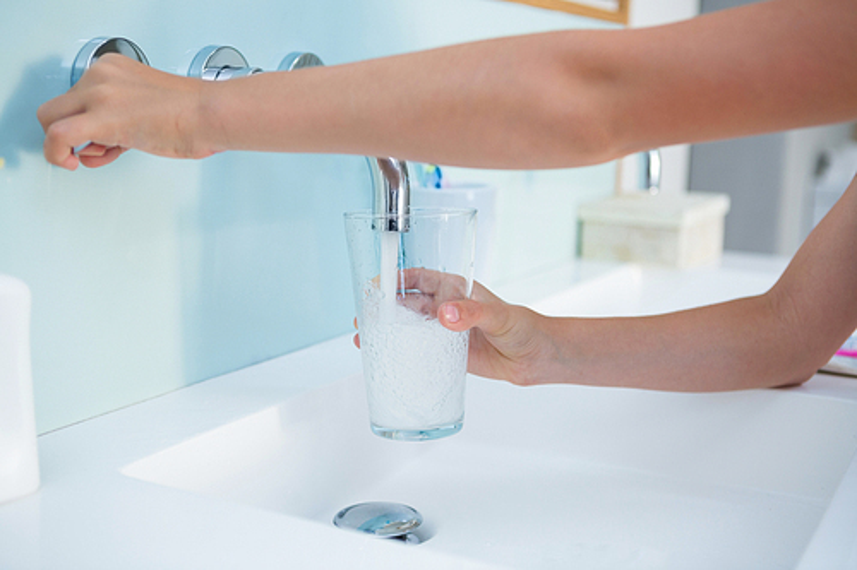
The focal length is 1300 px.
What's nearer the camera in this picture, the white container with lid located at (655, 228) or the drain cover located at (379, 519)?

The drain cover

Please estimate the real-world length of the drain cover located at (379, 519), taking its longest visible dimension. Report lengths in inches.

2.3 in

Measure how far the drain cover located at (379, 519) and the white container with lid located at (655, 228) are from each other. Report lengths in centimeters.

64.3 cm

